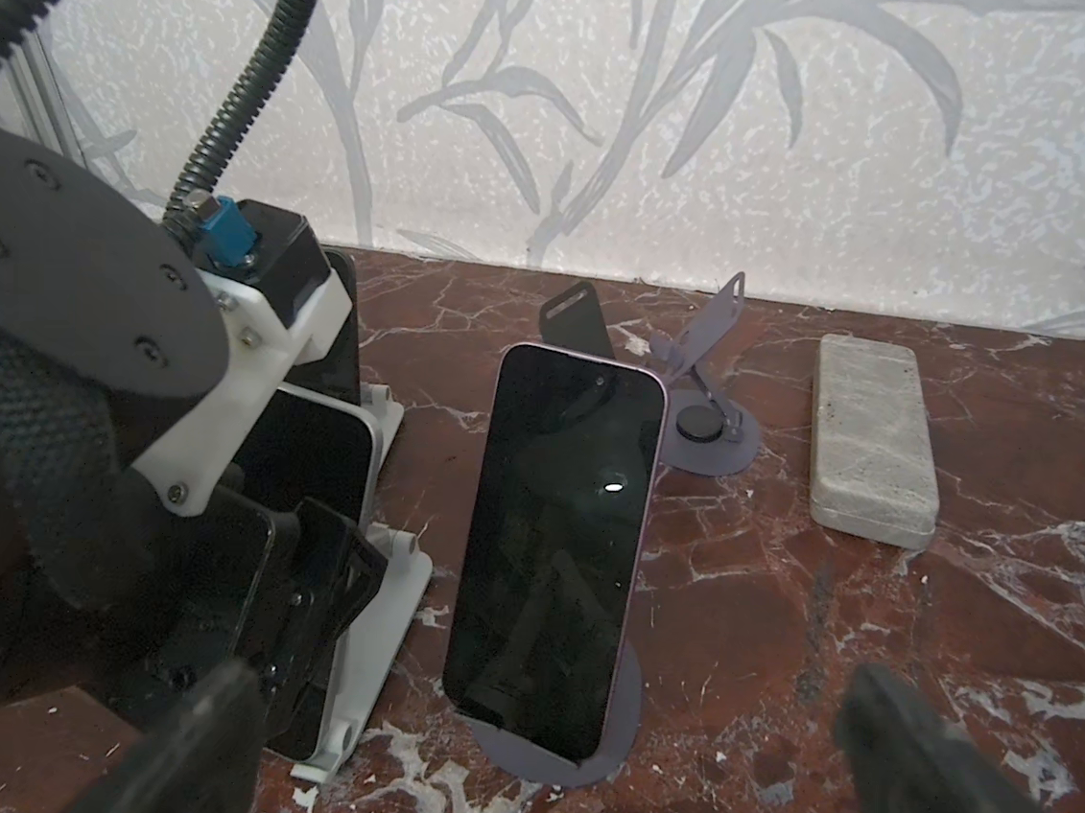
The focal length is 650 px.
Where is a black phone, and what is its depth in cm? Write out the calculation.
Position in the image: (576, 415)
Opposite edges: (517, 735), (589, 356)
Size in pixels = √((589 - 517)² + (735 - 356)²) = 386 px
True size ≈ 14.5 cm
Depth = focal length · true size / size in pixels = 650 · 14.5 / 386 = 24.4 cm
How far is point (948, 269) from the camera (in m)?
0.596
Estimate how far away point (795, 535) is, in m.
0.390
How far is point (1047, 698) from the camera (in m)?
0.311
